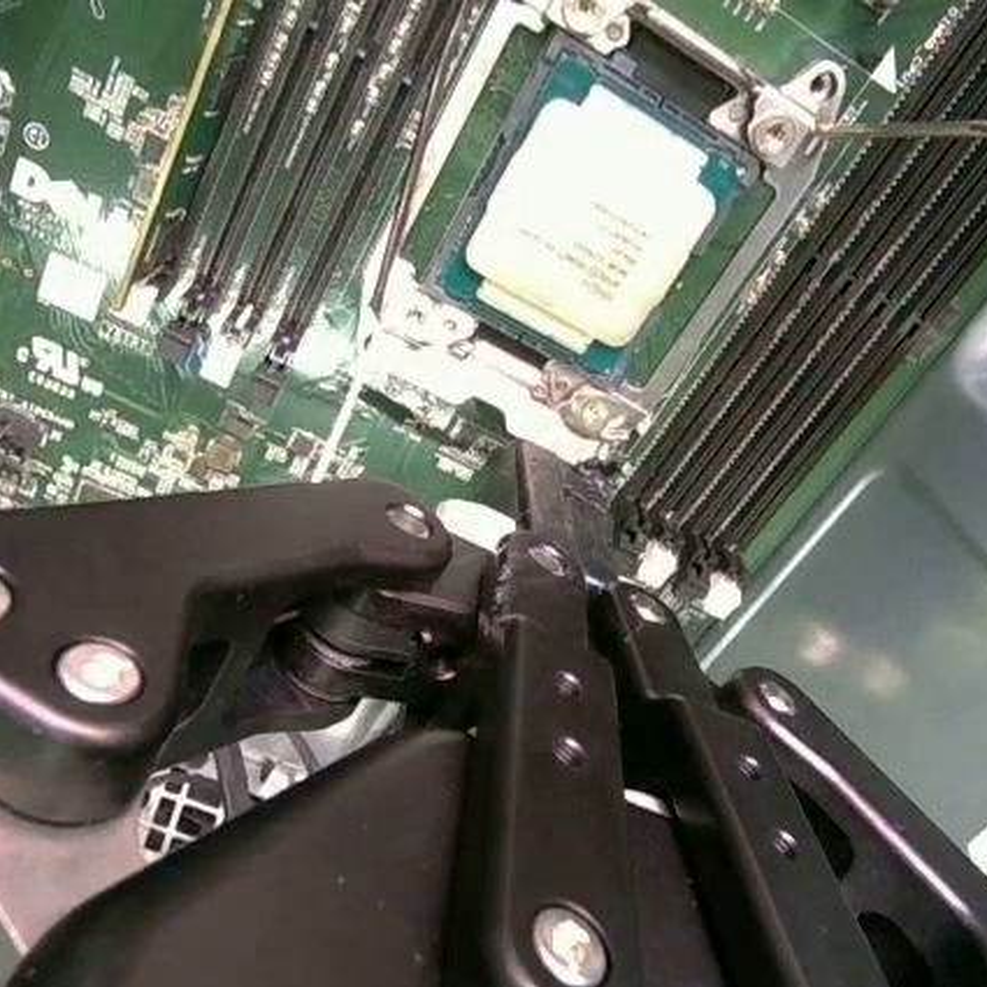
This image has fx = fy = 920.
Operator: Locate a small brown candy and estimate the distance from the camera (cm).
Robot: No small brown candy visible
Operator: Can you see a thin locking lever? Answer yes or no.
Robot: Yes
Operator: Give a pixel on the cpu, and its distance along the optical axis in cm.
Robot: (x=584, y=221), 19.2 cm
